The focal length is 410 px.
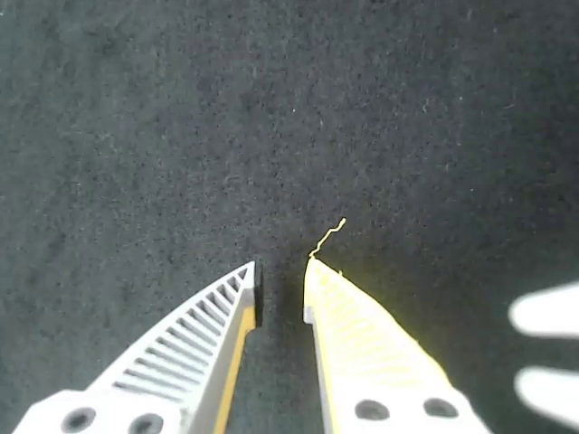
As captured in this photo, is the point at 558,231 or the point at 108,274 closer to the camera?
the point at 558,231

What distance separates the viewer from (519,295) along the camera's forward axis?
12.3 cm

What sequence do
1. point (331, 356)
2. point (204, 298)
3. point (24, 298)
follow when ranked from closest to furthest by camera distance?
point (331, 356)
point (204, 298)
point (24, 298)

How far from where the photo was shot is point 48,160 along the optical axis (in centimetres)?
15.4

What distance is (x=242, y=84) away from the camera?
0.142m

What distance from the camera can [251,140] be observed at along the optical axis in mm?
140

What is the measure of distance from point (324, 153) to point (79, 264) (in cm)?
9.7

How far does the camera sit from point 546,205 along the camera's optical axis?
0.123 metres

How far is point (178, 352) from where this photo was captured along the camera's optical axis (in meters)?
0.093

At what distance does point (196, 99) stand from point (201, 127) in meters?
0.010

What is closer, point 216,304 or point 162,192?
point 216,304

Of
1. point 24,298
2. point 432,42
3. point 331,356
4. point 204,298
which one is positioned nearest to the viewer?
point 331,356

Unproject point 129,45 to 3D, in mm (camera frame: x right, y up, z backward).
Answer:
(-55, 61, -150)

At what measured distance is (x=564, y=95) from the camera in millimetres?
123

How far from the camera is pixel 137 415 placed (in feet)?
0.234

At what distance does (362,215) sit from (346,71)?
47 mm

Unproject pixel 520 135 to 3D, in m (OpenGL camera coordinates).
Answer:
(0.073, 0.023, -0.125)

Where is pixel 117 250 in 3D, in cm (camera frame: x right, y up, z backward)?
(-5.8, -1.3, -14.8)

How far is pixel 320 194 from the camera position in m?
0.135

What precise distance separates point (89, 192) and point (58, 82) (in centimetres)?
4.4

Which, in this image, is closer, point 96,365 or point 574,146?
point 574,146

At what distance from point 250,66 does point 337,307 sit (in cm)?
8.7
